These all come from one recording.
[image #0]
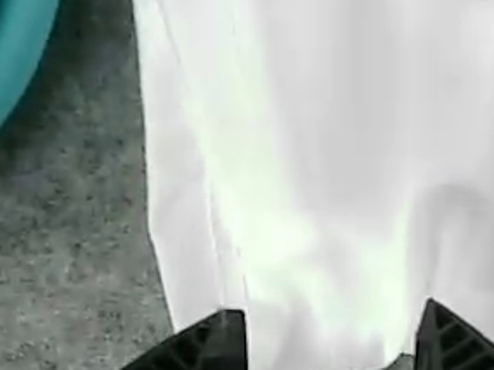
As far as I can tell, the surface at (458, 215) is 15.3 centimeters from the camera.
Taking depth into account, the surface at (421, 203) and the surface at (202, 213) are 4.4 centimeters apart.
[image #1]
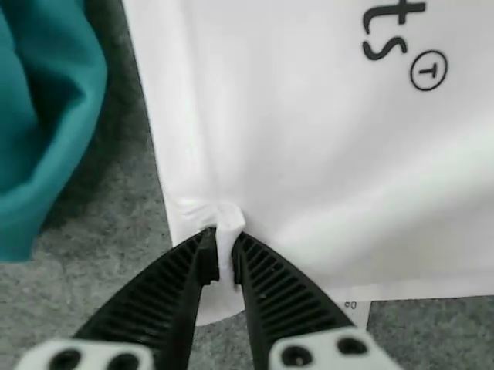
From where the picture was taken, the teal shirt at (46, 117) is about 9.8 centimeters away.
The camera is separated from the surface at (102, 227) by 13.1 centimeters.
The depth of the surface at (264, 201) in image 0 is 15.5 centimeters.
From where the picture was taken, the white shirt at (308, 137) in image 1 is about 11.4 centimeters away.
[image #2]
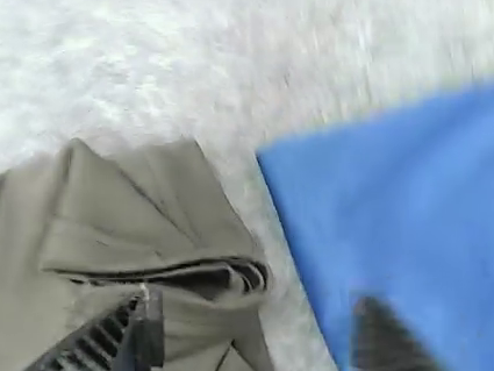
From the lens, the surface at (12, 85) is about 22.2 centimeters away.
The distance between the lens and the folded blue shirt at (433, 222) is 24.8 centimeters.
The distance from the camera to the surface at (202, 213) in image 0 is 15.7 centimeters.
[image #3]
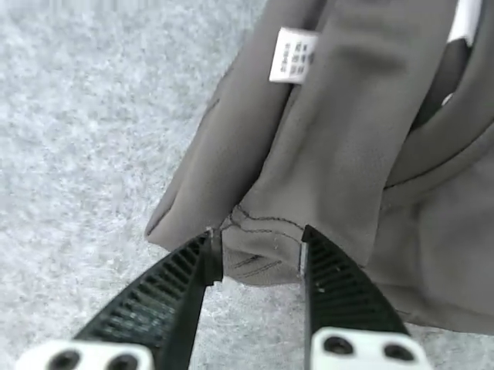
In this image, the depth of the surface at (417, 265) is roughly 13.5 centimeters.
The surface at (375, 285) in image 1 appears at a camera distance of 13.0 centimeters.
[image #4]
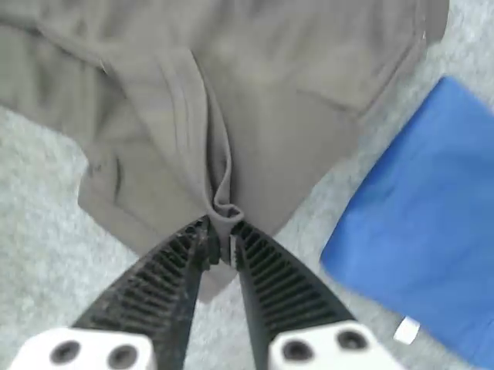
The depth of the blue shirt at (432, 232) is 21.4 centimeters.
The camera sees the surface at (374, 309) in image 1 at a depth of 13.5 centimeters.
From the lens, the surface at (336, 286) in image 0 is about 15.6 centimeters away.
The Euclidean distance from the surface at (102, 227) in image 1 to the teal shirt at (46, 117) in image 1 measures 4.8 centimeters.
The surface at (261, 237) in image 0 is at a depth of 15.7 centimeters.
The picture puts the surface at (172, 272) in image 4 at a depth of 10.1 centimeters.
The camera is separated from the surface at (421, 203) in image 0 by 15.3 centimeters.
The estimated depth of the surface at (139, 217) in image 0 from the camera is 16.3 centimeters.
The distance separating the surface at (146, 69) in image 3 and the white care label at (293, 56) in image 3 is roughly 5.4 centimeters.
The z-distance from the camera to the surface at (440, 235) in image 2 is 24.8 centimeters.
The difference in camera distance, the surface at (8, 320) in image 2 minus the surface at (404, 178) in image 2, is -4.8 centimeters.
